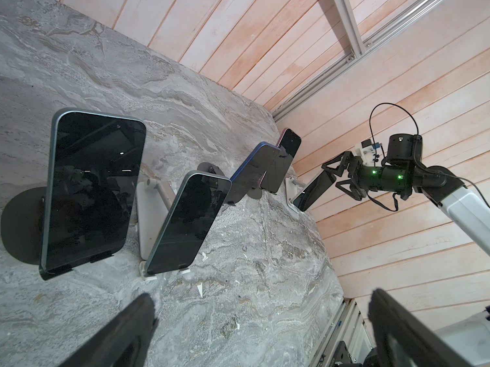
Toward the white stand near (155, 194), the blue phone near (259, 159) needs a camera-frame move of 16.1 centimeters left, 5.5 centimeters down and 5.0 centimeters back.
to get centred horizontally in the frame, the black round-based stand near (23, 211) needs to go right.
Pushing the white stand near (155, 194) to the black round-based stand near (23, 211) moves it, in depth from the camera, closer
